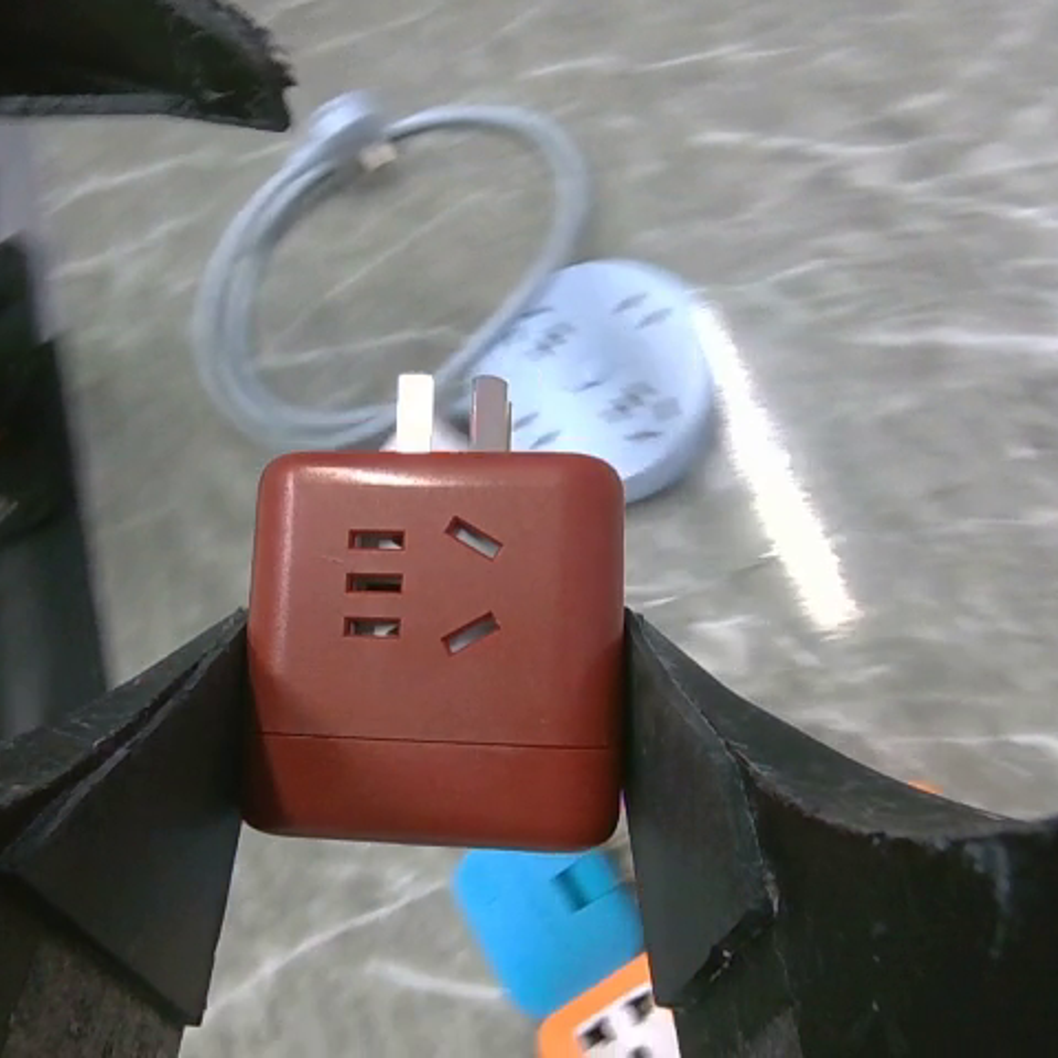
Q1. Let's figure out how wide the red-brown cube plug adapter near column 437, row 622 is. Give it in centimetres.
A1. about 5.5cm

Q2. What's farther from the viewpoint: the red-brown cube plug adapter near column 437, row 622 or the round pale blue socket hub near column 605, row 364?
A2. the round pale blue socket hub

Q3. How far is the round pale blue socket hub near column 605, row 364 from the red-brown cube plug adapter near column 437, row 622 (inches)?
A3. about 9.8in

